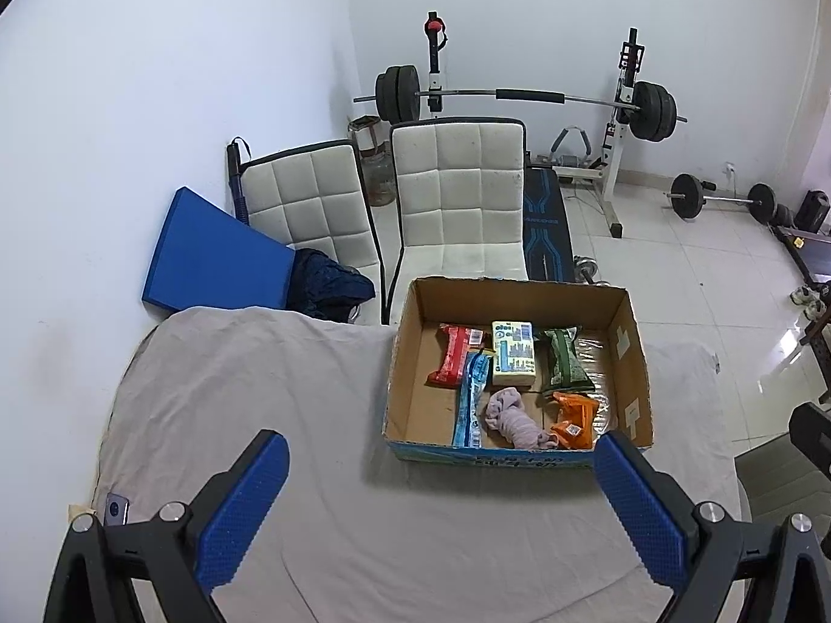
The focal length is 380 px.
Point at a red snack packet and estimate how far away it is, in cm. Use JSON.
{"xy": [465, 339], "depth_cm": 54.9}
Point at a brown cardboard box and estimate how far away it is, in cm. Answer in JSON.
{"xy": [421, 413], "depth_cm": 51.8}
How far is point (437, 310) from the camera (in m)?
0.581
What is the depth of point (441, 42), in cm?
134.2
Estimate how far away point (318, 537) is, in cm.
41.9
